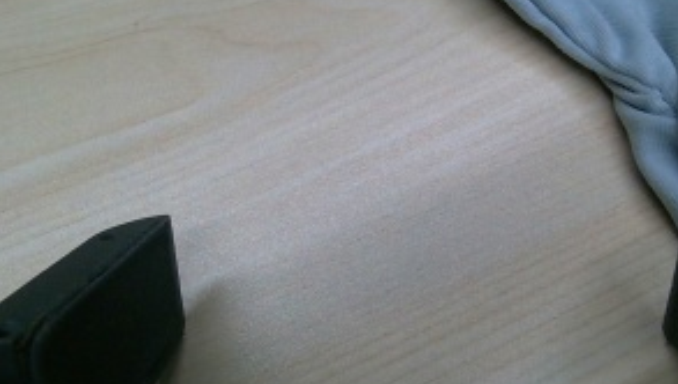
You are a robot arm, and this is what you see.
distance camera to the spot at pixel 635,202 - 103 mm
farther from lens, the spot at pixel 165,12 or the spot at pixel 658,142 - the spot at pixel 165,12
the spot at pixel 436,47 range from camera - 127 mm
d(the spot at pixel 436,47, the spot at pixel 332,153) - 40 mm
